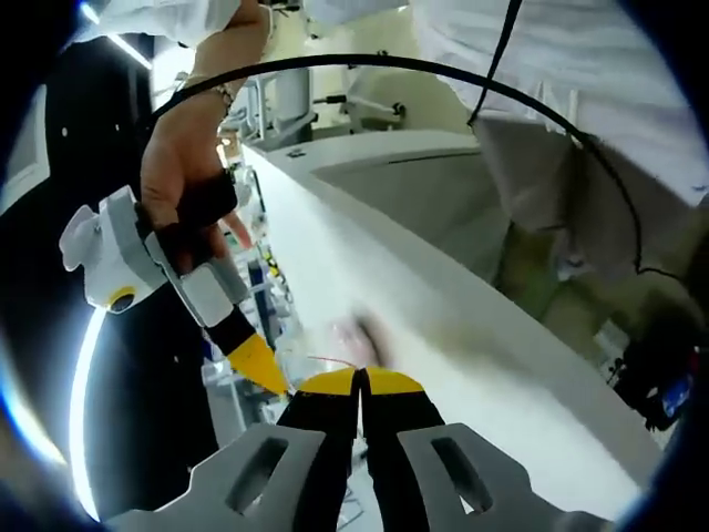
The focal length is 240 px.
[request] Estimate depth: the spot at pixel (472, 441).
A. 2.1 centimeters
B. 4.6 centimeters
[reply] B.
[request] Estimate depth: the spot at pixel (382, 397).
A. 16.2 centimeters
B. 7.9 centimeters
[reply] B.
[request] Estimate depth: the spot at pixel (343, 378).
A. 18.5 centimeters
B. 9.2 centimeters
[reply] B.
